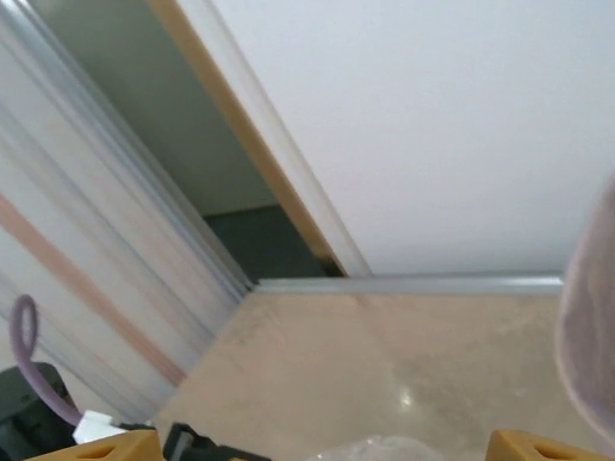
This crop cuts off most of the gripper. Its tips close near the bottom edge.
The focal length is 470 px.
What's the sideways correction so the jaws line up with the pink liner at (609,346)? (in metres) Use signs: + is left.
-0.166

How much reach is still needed along the approach axis to get level with the pink liner at (609,346)? (in metres)
0.160

